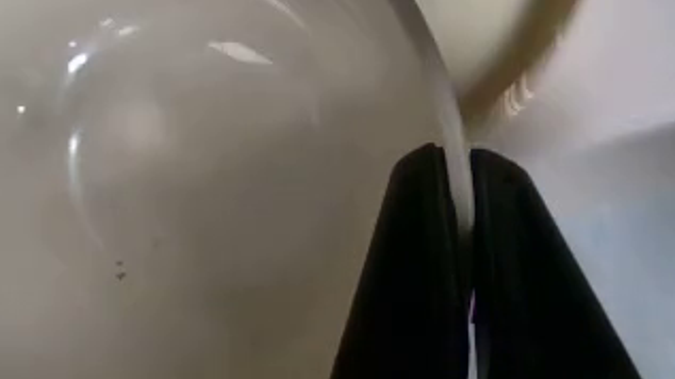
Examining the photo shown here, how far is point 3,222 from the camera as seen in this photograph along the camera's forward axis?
0.602 feet

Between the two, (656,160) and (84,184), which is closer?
(84,184)

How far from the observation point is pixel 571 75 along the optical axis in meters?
0.178

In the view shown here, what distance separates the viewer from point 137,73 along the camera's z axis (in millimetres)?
183

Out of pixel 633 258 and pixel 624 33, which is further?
pixel 633 258

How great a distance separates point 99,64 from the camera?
0.600 ft

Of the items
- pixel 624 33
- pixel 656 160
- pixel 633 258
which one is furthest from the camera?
pixel 633 258

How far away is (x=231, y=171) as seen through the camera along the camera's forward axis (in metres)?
0.183

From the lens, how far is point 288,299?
0.178 metres

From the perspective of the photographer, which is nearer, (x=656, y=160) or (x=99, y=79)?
(x=99, y=79)

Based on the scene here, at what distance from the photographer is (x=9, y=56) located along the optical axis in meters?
0.177

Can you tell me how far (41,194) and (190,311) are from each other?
0.049 meters

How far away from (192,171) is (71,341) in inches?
2.07

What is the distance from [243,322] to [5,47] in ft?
0.292

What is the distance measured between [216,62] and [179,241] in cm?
4.8

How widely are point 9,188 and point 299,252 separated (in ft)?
0.248

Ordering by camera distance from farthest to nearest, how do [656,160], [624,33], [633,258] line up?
[633,258], [656,160], [624,33]

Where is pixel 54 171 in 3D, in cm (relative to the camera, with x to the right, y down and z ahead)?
(-7.3, -0.5, 18.8)

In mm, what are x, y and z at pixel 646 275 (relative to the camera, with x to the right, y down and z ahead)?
(250, 70, 540)

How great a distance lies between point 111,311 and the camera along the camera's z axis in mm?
188

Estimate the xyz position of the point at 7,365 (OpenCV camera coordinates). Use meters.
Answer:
(-0.080, 0.043, 0.177)

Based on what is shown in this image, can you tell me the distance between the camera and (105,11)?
0.579ft
